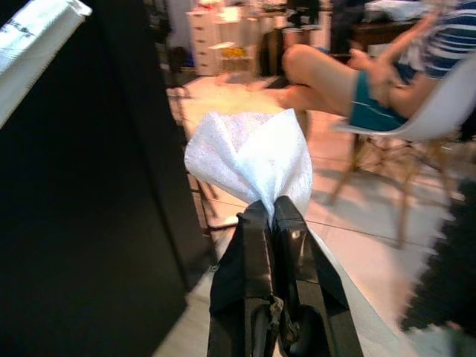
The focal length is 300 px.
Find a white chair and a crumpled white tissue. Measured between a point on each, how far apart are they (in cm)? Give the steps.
White chair: pixel (438, 112), depth ~ 86.5 cm
Crumpled white tissue: pixel (248, 160), depth ~ 10.8 cm
Gap across the image ~ 60.1 cm
Depth gap = 86.5 - 10.8 = 75.7 cm
Total distance = sqrt(gap across the image**2 + depth gap**2) = sqrt(60.1**2 + 75.7**2) = 96.7 cm
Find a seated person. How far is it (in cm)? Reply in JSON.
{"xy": [349, 82], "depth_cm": 101.4}
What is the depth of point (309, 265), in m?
0.069
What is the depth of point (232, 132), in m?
0.116
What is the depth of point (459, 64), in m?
0.770
